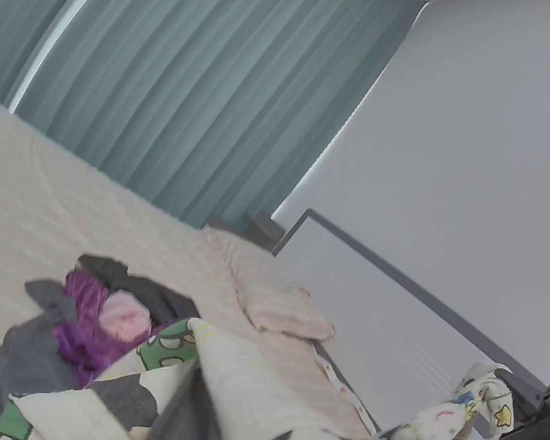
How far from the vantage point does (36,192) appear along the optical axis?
1.899 ft

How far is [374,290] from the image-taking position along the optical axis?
1067 mm

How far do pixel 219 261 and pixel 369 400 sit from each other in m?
0.786

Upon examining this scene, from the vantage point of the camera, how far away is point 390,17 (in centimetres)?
168.3

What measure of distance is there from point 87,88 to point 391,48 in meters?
2.074

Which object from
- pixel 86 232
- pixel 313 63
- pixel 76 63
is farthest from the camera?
pixel 313 63

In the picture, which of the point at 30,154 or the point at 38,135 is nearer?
the point at 30,154

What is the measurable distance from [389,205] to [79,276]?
1225 millimetres

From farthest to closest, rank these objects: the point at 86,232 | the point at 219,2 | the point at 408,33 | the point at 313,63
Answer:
the point at 408,33
the point at 313,63
the point at 219,2
the point at 86,232

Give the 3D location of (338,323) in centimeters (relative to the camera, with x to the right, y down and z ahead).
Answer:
(26.5, 41.9, 109.0)

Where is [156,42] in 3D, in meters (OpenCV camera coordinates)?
(-0.617, -0.971, 1.219)

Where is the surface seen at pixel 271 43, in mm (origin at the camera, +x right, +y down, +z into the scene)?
(9, -1059, 1470)

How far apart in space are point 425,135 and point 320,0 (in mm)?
1091

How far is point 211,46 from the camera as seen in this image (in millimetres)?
1347

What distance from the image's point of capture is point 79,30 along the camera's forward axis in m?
1.013

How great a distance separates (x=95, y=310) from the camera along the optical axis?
15.51 inches

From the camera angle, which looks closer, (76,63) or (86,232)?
(86,232)

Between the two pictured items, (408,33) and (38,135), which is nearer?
(38,135)

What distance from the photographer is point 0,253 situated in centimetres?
35.0

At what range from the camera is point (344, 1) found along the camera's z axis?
4.994ft

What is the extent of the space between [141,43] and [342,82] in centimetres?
130.5

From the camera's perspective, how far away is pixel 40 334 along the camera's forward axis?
0.274 metres

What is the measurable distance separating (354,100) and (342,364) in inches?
64.60
